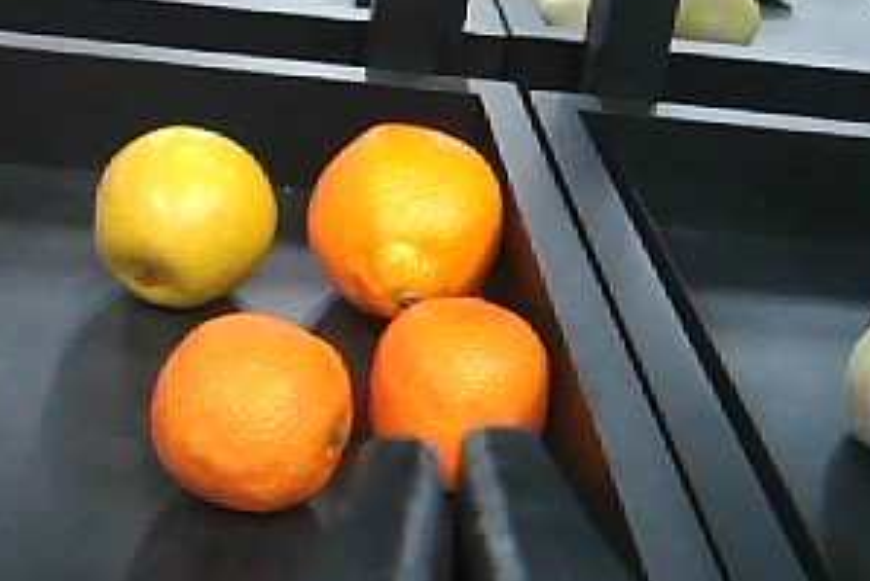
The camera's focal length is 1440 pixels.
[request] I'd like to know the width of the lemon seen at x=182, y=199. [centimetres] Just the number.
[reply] 8.3
